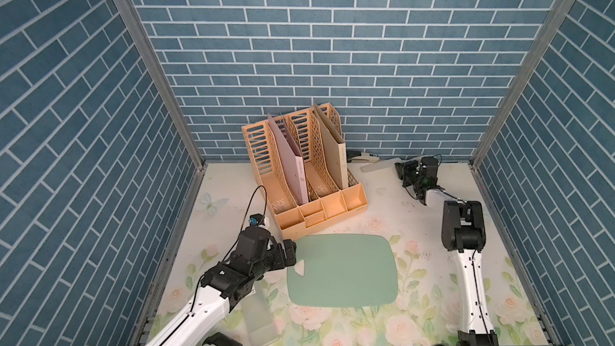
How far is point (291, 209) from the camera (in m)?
0.960
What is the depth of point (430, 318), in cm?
84.0
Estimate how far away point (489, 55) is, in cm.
92.8
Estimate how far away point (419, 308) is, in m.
0.856
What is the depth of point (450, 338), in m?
0.807
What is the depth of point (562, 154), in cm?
81.9
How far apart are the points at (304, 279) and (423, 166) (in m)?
0.540
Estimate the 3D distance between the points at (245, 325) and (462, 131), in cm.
104.3
